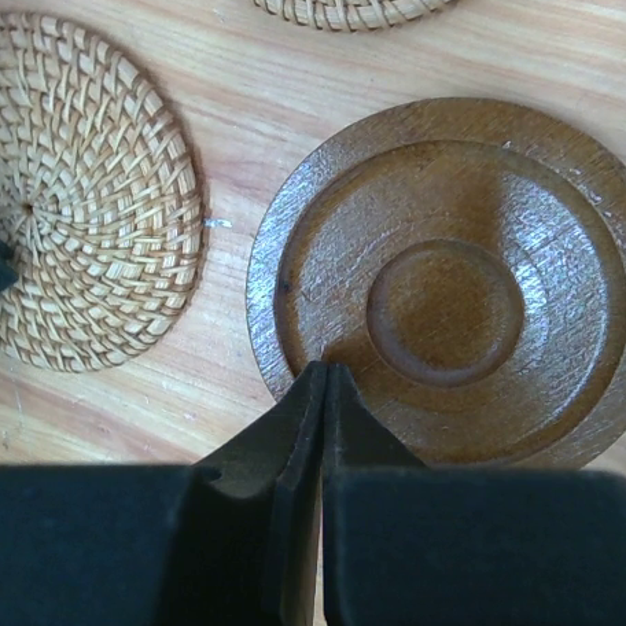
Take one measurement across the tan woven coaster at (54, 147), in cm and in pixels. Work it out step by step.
Real size ≈ 10.8 cm
Edge pixels: (58, 19), (58, 369)
Apparent size = 369 - 19 = 350 px
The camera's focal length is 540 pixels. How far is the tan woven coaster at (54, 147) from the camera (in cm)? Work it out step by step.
Depth = focal length · real size / apparent size = 540 · 10.8 / 350 = 16.7 cm
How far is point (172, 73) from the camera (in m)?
0.145
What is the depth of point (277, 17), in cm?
13.5
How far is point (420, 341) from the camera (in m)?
0.144
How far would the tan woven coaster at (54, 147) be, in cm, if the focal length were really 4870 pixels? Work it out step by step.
Depth = focal length · real size / apparent size = 4870 · 10.8 / 350 = 150.3 cm
